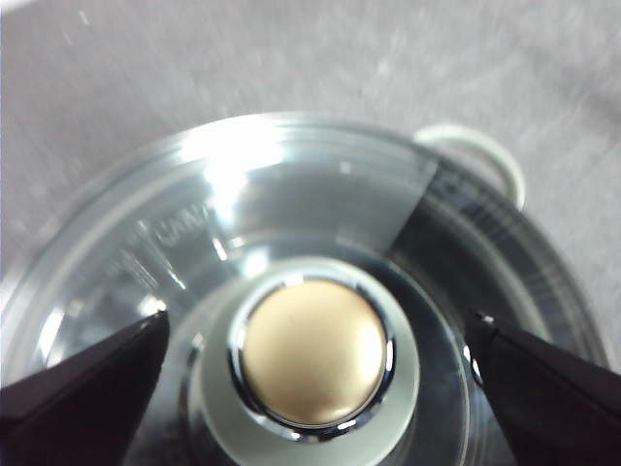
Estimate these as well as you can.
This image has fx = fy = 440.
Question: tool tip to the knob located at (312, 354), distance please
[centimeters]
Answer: 1.4

